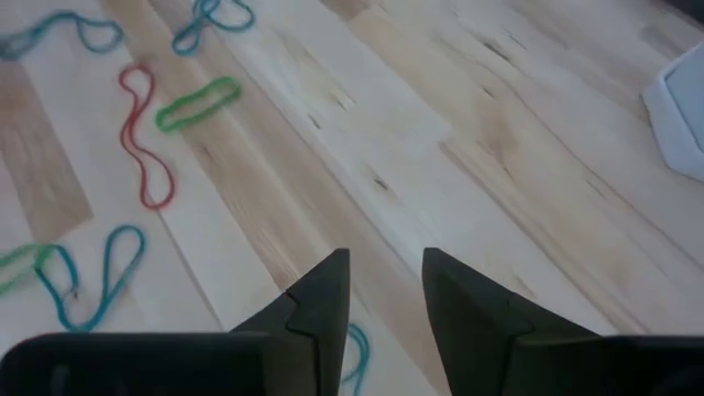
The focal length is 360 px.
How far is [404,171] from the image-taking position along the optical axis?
10.52 inches

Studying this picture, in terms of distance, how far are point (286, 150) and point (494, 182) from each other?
15.9 cm

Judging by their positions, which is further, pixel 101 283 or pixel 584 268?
pixel 101 283

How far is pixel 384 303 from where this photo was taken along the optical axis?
0.234 metres

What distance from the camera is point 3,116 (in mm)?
318

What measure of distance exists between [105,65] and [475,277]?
388mm

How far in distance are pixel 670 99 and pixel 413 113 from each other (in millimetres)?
176

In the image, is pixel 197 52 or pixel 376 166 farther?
pixel 197 52

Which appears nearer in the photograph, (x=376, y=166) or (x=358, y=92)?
(x=376, y=166)

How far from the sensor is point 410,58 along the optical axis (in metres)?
0.305

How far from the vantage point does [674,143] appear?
244 millimetres

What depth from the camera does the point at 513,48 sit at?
0.300m

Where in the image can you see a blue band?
(106, 288)

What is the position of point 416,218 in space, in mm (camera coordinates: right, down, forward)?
(45, 12, 253)

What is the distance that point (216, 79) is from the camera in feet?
1.029

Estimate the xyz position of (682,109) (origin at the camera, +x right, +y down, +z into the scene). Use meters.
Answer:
(0.219, -0.061, 0.236)

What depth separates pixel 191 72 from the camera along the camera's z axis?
0.319m

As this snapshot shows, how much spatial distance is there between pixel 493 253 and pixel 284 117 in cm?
19.1
